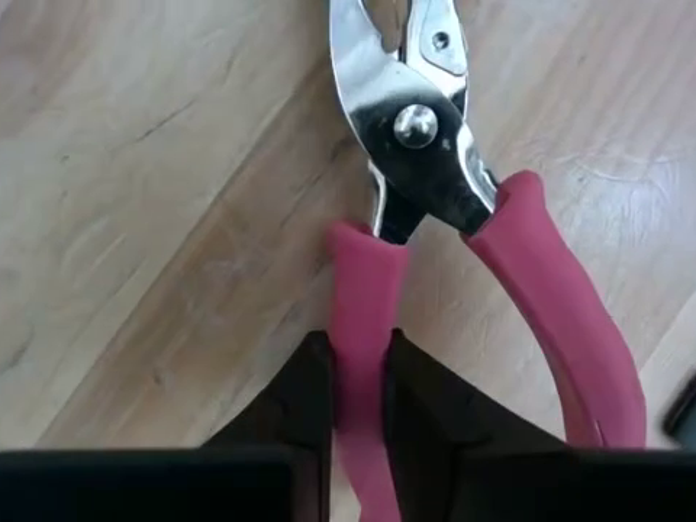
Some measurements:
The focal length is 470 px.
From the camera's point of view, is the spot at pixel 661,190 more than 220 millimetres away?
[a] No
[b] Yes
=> [a] No
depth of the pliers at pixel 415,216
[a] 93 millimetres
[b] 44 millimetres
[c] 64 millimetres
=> [a] 93 millimetres
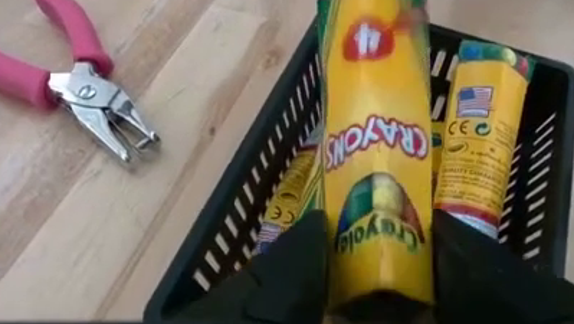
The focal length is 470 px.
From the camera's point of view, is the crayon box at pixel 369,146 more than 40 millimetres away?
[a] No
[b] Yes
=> [b] Yes
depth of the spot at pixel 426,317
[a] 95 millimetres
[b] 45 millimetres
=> [a] 95 millimetres
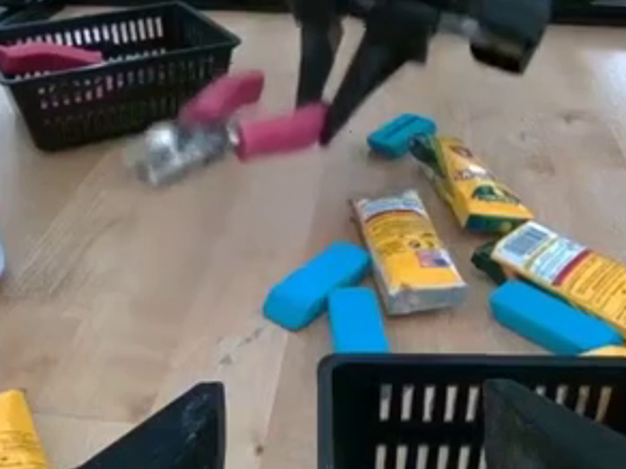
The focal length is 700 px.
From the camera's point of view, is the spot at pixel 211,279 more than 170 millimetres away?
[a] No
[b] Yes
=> [b] Yes
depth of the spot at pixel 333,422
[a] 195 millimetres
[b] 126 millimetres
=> [a] 195 millimetres
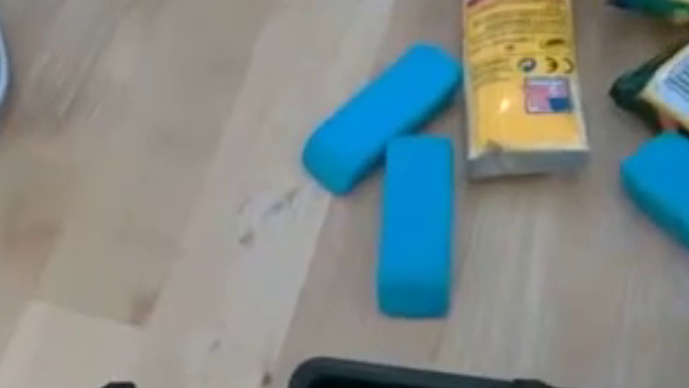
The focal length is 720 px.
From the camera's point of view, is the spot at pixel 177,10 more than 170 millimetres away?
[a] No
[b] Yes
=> [b] Yes
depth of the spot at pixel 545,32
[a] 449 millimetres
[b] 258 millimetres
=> [b] 258 millimetres
